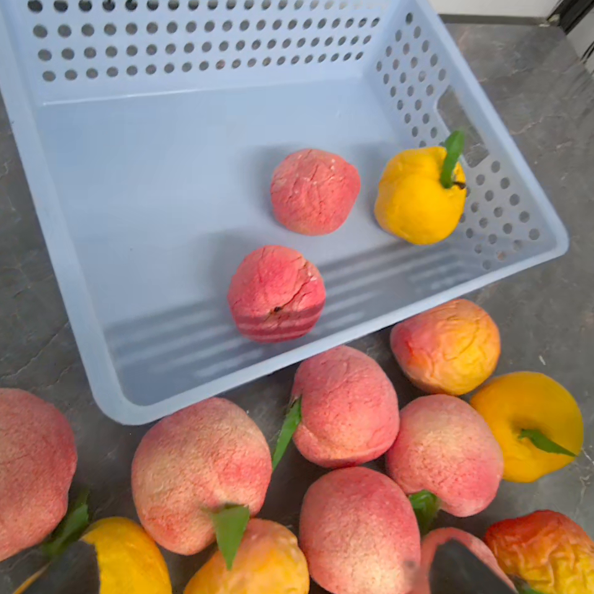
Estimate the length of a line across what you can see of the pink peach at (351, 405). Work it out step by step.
True size: about 5.6 cm
Edges: (301, 408), (397, 404)
Size in the image = sqrt((397 - 301)^2 + (408 - 404)^2) = 96 px
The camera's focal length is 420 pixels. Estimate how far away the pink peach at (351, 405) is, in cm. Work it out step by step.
Depth = focal length * true size / size in the image = 420 * 5.6 / 96 = 24.5 cm
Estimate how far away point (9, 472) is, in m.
0.181
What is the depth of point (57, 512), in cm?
19.6
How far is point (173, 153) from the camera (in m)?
0.326
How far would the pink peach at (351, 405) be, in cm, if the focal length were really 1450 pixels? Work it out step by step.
Depth = focal length * true size / size in the image = 1450 * 5.6 / 96 = 84.6 cm
